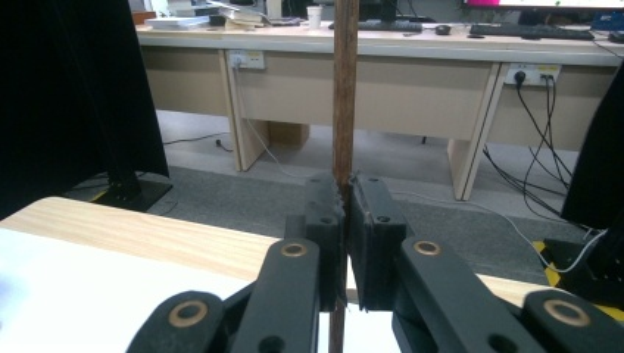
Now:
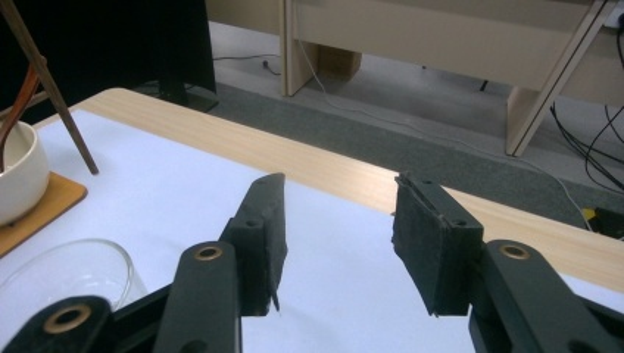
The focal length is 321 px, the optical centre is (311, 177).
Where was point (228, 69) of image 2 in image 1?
[181, 152]
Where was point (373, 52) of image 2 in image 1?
[319, 122]
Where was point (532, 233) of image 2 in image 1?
hidden
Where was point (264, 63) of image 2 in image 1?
[217, 142]
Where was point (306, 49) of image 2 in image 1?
[255, 126]
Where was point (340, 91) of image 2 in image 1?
[293, 160]
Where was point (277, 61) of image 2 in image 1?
[229, 138]
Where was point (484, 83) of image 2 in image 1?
[424, 137]
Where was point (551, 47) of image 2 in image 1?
[469, 103]
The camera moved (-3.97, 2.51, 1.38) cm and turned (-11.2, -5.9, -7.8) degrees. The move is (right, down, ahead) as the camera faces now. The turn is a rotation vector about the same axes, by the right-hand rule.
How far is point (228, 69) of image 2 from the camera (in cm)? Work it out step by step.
In image 1: (181, 152)
Lens distortion: small
Without the rotation = (181, 152) rotated by (11.2, 5.9, 7.8) degrees = (223, 74)
Parallax in x = 223 - 228 = -5 px, too small to triangulate
Depth: about 207.0 cm
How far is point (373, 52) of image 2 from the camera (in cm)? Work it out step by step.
In image 1: (319, 122)
Lens distortion: small
Without the rotation = (319, 122) rotated by (11.2, 5.9, 7.8) degrees = (366, 58)
Parallax in x = 366 - 373 = -7 px, too small to triangulate
Depth: about 148.9 cm
